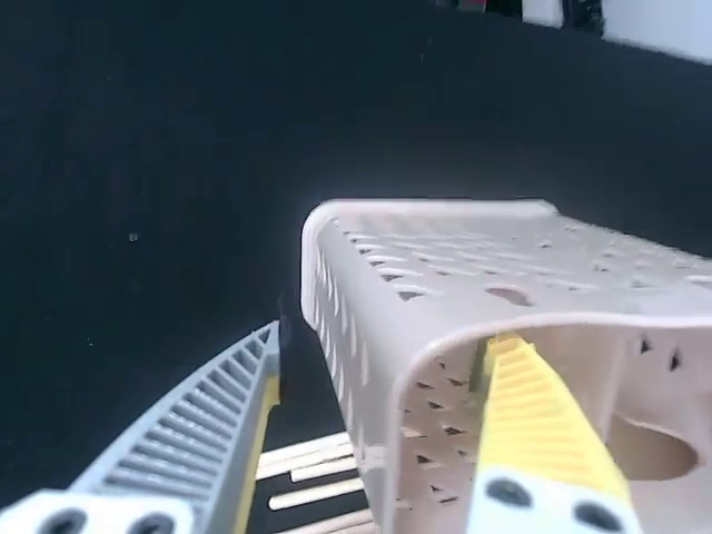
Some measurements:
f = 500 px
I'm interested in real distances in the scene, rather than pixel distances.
Euclidean point (26, 201)–point (342, 58): 0.20 m
Euclidean point (573, 172)–point (26, 89): 0.33 m
Euclidean point (256, 125)–point (61, 478): 0.21 m
depth of point (342, 58): 0.32 m
point (573, 172) compared to point (26, 89), nearer: Point (26, 89)
point (61, 478) depth from viewpoint: 0.24 m
